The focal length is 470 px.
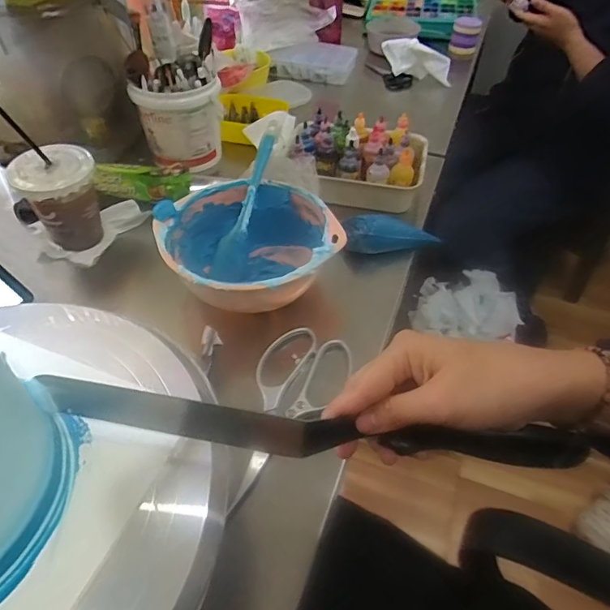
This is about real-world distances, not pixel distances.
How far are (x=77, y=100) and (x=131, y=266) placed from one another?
25.6 cm

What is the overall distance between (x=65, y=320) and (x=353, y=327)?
14.06 inches

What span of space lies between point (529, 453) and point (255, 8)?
962 mm

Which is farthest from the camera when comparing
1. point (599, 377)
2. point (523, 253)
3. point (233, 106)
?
point (523, 253)

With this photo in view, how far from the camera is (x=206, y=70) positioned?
2.072 ft

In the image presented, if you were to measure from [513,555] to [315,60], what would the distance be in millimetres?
974

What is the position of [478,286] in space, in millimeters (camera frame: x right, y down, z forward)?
(411, -43, 1112)

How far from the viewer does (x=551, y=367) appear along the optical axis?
23.2cm

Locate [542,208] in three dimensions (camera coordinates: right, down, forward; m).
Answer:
(0.712, -0.289, 1.414)

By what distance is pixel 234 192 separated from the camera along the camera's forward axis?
23.05 inches

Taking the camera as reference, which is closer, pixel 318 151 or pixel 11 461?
pixel 11 461

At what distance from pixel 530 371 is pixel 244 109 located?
2.346 ft

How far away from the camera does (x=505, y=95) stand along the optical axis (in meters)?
1.297

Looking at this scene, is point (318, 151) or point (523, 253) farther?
point (523, 253)

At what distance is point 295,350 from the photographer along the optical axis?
0.486m

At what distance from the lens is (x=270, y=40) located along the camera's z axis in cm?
102.2

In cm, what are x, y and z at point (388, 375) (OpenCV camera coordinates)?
(4.4, 3.8, 25.0)

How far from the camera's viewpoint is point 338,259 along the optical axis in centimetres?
60.2

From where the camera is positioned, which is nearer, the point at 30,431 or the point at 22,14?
the point at 30,431

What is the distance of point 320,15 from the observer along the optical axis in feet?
3.210

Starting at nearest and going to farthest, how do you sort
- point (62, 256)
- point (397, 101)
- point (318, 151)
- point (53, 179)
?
1. point (53, 179)
2. point (62, 256)
3. point (318, 151)
4. point (397, 101)

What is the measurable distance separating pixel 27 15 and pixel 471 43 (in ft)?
2.885

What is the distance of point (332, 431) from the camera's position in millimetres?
260
